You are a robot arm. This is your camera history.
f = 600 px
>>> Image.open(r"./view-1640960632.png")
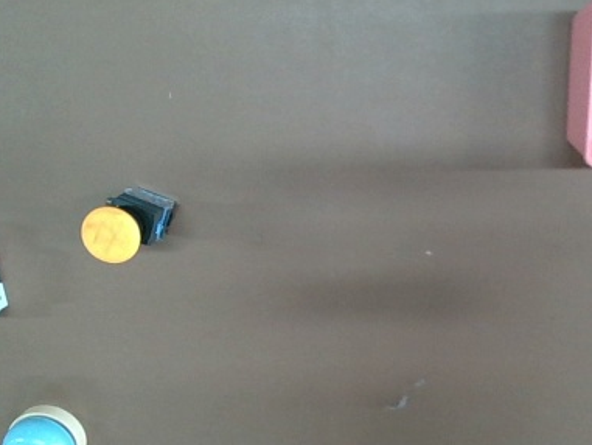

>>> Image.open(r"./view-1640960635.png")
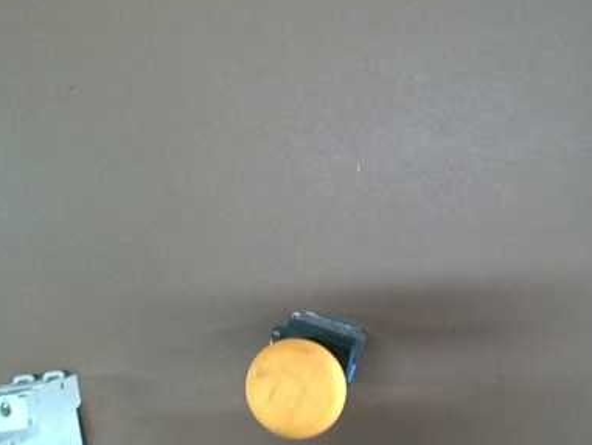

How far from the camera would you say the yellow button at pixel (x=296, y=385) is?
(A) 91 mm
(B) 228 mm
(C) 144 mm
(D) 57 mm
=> (B)
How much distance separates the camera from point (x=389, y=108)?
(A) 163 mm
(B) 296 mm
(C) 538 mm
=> (B)
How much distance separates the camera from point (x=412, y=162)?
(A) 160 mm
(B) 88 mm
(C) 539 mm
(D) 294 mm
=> (D)
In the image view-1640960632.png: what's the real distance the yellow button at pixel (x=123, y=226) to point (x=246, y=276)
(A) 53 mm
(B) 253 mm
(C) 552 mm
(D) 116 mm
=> (D)
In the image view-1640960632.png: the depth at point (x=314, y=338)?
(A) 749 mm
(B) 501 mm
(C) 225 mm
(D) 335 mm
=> (B)
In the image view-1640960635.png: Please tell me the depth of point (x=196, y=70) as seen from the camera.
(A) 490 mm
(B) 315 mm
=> (B)
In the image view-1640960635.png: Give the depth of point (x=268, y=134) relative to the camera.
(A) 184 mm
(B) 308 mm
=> (B)
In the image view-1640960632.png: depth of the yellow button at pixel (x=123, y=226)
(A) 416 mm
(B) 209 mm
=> (A)
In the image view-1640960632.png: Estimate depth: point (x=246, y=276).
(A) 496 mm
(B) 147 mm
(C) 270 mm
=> (A)
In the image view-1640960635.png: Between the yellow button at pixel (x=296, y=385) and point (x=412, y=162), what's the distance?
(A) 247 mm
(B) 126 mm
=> (B)
